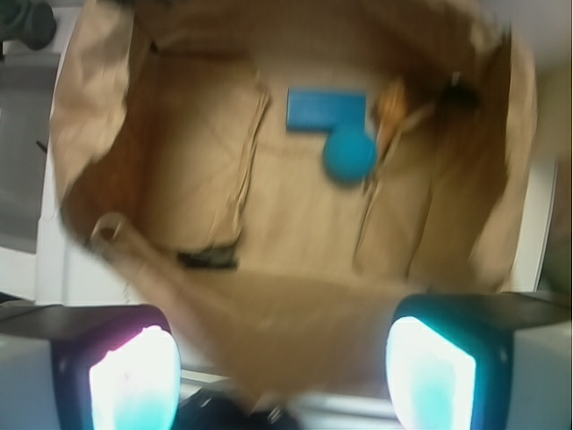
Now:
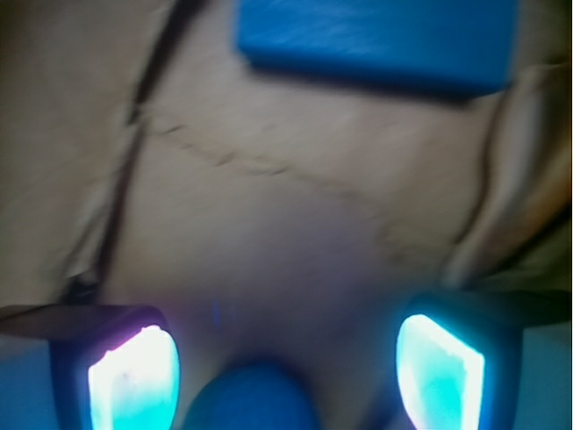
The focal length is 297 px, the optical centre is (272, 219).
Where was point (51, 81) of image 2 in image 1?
[216, 138]
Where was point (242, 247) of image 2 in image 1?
[294, 184]
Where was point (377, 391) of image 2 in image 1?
[356, 233]
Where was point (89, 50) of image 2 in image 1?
[231, 126]
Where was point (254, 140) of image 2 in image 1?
[291, 146]
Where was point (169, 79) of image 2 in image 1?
[260, 131]
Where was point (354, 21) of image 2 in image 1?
[316, 106]
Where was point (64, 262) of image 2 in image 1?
[234, 198]
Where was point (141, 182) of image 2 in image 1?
[254, 168]
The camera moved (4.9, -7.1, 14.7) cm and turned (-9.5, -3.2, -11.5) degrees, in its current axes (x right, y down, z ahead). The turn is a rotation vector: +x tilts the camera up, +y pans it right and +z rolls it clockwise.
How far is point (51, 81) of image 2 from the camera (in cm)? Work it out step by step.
Match in image 1: (216, 138)
Lens distortion: too large to triangulate
Depth ≈ 7.9 cm
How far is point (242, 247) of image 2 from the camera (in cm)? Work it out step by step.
Match in image 1: (294, 184)
Lens distortion: small
Without the rotation = (294, 184) rotated by (9.5, 3.2, 11.5) degrees = (324, 140)
Disparity in y = 140 - 247 = -107 px
Pixels from centre = 140 - 219 = -79 px
Depth = (focal length × move down - pixels from centre × move ahead) / disparity = (297 × (-7.1) - (-79) × 14.7) / (-107) = (-2108.7 - (-1161.3)) / (-107) = -947.4 / (-107) = 8.9 cm
